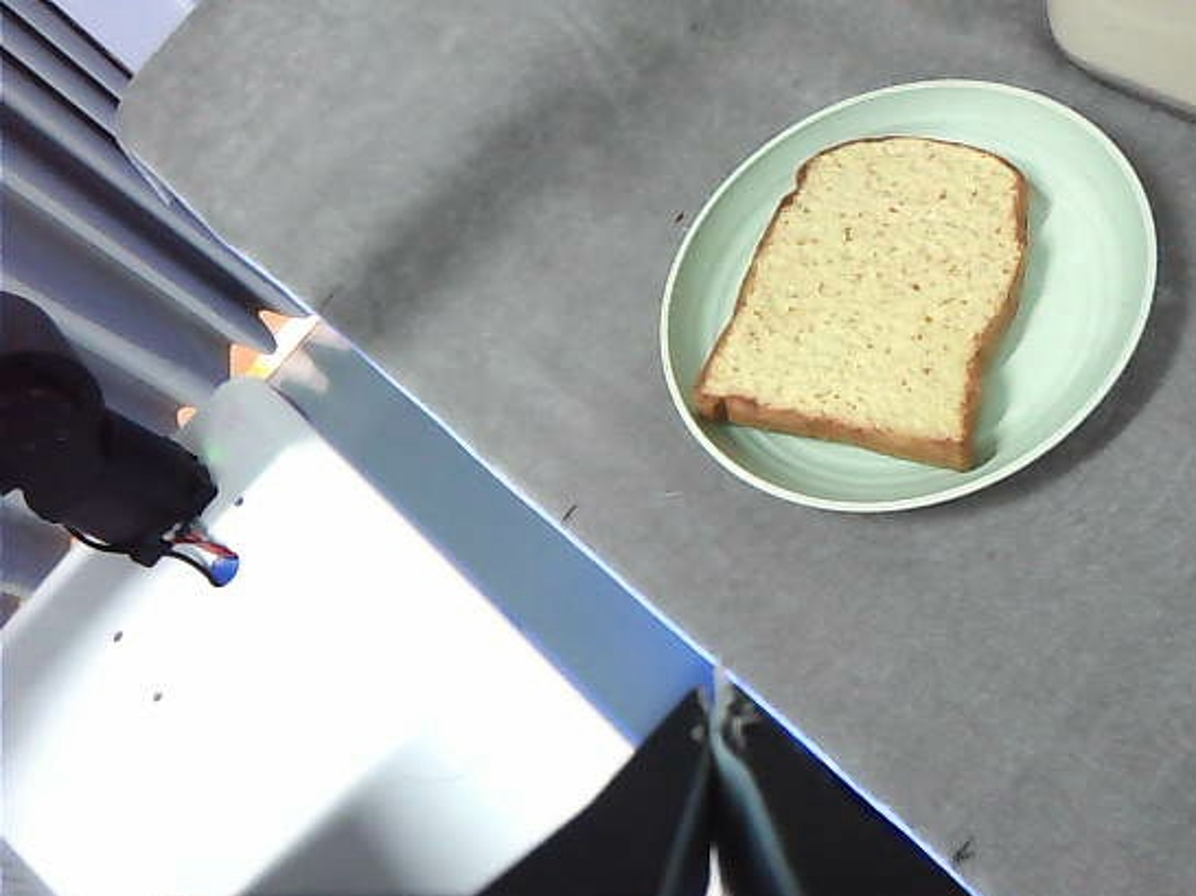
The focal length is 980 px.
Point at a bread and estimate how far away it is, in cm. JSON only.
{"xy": [883, 283], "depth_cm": 40.2}
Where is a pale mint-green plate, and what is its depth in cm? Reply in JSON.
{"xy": [1087, 290], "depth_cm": 39.0}
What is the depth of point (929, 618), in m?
0.369
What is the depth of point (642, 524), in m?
0.430
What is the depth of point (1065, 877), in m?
0.323
